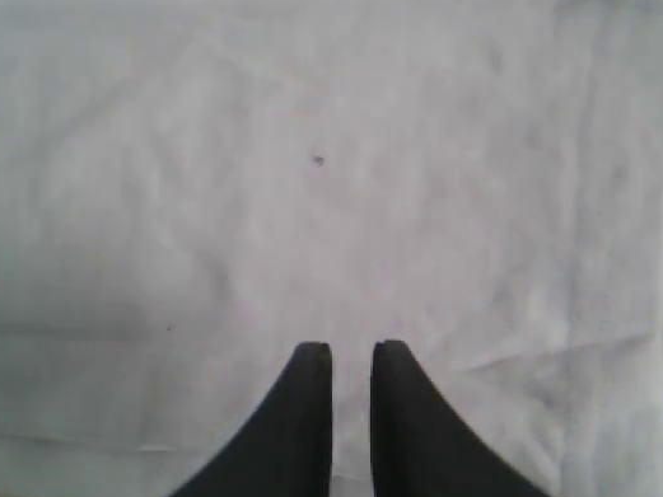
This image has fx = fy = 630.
1. In this picture, how far from the camera is the spot at pixel (476, 305)? Answer in centimeters.
16.8
2. How far is it from the spot at pixel (73, 299) over to the spot at pixel (99, 290)? Answer in centimeters.
0.8
3. I need to know which of the spot at pixel (73, 299) and the spot at pixel (471, 476) is farther from the camera.
spot at pixel (73, 299)
4. Tell me the distance from the viewpoint to the spot at pixel (99, 290). Answer in centimeters.
18.1
5. Calculate the distance from the spot at pixel (476, 305) to the spot at pixel (55, 54). Answer in centimeters.
13.7
